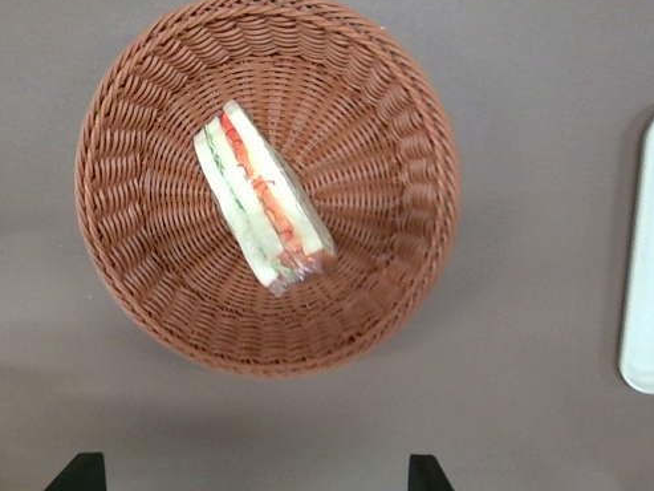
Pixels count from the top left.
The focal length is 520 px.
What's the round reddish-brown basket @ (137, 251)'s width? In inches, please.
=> 11.4 in
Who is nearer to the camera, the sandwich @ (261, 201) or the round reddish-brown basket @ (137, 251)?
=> The sandwich
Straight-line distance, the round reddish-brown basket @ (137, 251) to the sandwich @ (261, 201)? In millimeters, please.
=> 144 mm
